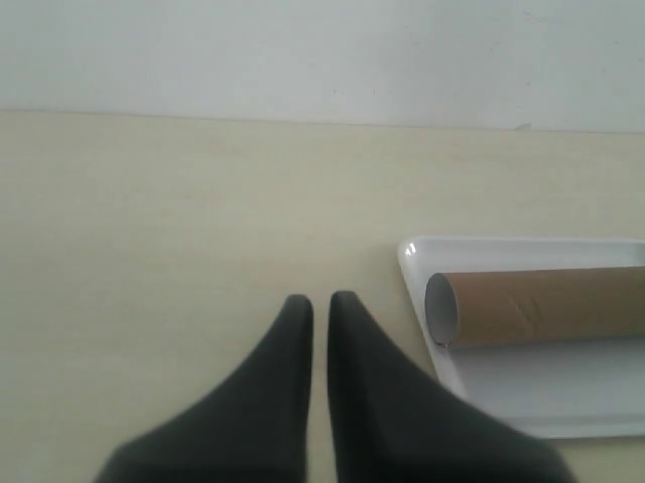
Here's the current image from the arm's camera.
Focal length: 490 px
**Question:** Quick one: the tray at <545, 398> nearer the lens than the point at <93, 130>? Answer in JSON.
**Answer:** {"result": true}

**Question:** what's the real distance the tray at <545, 398> to the point at <216, 225>
In mm, please. Answer in JSON.
**Answer:** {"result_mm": 301}

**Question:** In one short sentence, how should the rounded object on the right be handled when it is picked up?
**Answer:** It should be gripped gently across its curved sides so that it is not crushed.

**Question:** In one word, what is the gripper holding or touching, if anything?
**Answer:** Nothing

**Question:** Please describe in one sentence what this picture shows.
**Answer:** A brown cardboard-like tube lies in a white tray on a pale wooden surface, with a dark two-fingered gripper in the foreground.

